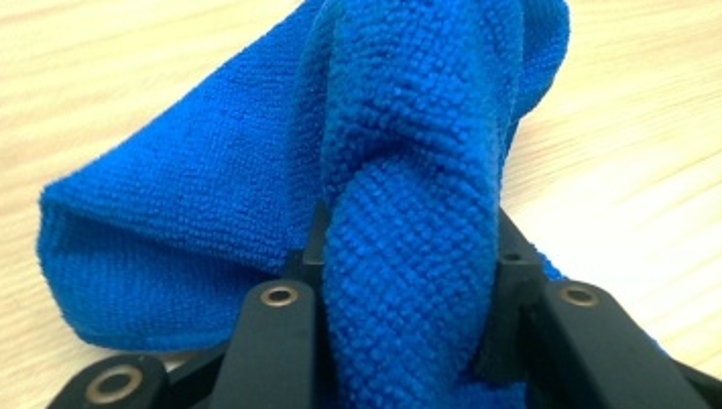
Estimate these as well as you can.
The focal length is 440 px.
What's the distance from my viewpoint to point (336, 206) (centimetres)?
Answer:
8.4
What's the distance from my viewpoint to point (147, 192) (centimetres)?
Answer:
9.6
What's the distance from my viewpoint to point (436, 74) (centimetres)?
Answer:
7.4
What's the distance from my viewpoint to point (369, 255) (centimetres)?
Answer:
7.5
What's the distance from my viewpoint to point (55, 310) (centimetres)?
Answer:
13.8
